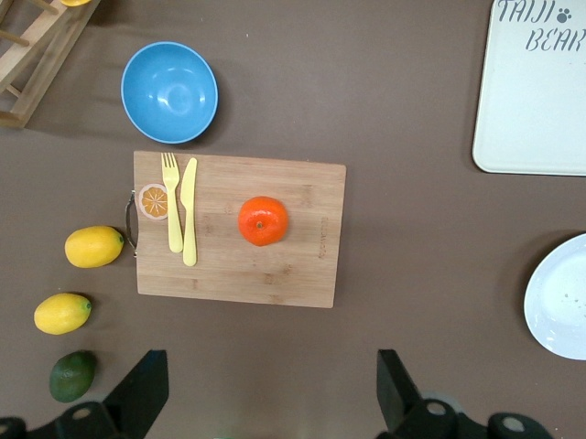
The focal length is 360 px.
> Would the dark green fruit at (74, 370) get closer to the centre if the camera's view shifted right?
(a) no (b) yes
(a) no
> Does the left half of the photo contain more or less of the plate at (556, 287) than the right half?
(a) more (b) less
(b) less
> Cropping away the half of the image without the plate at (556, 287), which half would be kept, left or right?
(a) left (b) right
(b) right
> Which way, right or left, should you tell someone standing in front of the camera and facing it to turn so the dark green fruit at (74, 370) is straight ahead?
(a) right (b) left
(a) right
